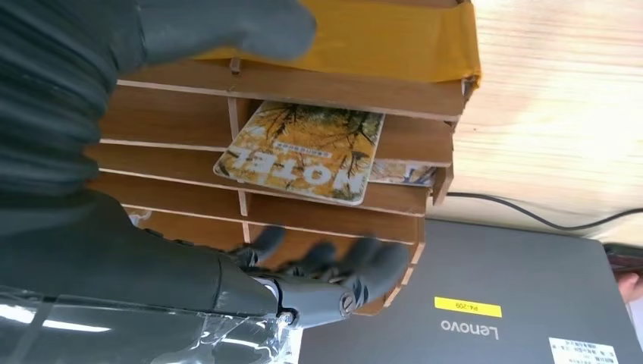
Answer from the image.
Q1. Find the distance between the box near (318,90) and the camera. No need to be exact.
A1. 14 centimetres

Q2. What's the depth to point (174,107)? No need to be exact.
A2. 18 centimetres

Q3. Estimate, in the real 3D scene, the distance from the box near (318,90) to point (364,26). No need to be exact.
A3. 4 centimetres

